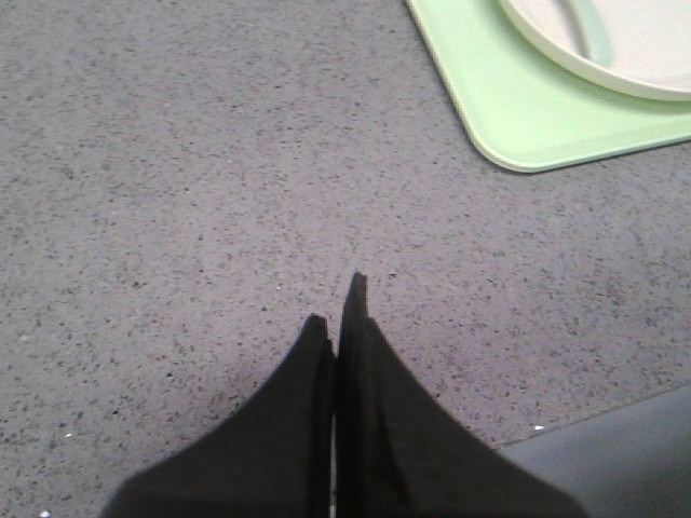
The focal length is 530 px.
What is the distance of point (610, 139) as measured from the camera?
13.71 inches

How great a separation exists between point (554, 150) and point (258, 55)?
0.671 feet

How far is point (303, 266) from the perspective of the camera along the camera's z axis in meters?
0.293

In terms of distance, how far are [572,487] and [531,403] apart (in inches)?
1.59

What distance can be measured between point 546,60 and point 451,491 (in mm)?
375

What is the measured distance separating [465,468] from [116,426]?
8.98 inches

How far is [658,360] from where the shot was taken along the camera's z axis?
286mm

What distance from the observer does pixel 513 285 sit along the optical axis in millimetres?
299

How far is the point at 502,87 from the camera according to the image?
362 millimetres

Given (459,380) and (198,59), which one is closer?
(459,380)

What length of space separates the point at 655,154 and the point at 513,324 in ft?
0.538

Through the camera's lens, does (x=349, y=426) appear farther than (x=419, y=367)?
No

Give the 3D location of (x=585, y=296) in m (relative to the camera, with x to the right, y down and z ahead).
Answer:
(0.135, 0.034, 0.300)

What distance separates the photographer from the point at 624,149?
341mm

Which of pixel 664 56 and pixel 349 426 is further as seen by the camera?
pixel 664 56

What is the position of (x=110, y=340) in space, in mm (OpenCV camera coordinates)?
(-117, 53, 266)

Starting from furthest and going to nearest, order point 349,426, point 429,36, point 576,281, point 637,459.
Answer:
point 429,36 → point 576,281 → point 637,459 → point 349,426

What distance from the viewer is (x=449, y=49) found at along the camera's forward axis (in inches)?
14.77

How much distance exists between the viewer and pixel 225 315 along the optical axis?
277 millimetres

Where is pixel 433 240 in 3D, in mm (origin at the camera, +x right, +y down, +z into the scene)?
(51, 3, 307)

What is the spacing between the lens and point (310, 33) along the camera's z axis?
1.223ft

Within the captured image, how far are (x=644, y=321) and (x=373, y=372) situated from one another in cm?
26.2

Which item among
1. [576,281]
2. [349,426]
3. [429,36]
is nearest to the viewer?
[349,426]
